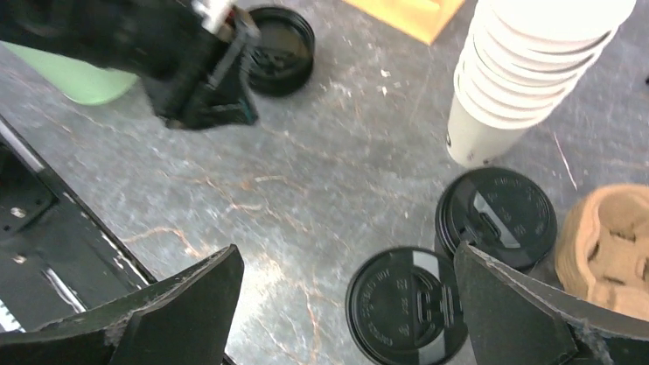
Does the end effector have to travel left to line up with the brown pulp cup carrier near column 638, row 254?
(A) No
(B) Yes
(A)
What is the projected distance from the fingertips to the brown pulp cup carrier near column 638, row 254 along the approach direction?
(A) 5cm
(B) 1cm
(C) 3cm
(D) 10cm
(D)
